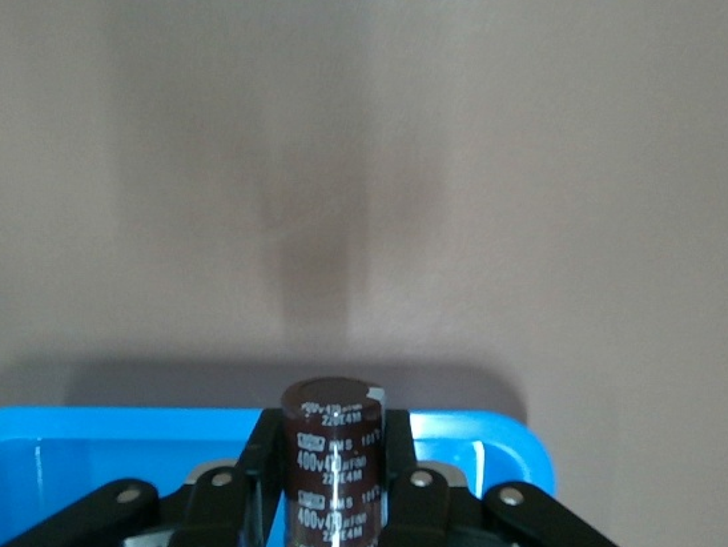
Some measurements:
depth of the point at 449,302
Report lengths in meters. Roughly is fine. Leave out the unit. 0.24
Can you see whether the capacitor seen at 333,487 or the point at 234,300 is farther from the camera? point at 234,300
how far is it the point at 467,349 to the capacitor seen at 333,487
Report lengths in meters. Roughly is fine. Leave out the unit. 0.12
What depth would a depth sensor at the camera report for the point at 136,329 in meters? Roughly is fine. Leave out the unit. 0.24
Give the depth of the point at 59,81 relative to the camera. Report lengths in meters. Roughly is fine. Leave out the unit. 0.22
